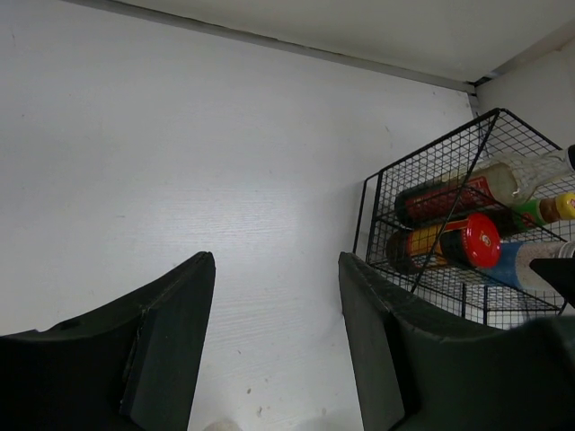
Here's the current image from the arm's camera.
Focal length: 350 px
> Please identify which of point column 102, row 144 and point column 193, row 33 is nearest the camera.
point column 102, row 144
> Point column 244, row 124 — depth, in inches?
~19.5 inches
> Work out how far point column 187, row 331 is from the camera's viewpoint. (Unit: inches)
~4.3 inches
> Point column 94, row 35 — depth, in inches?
~16.9 inches
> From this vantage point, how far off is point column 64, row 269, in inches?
~14.2 inches
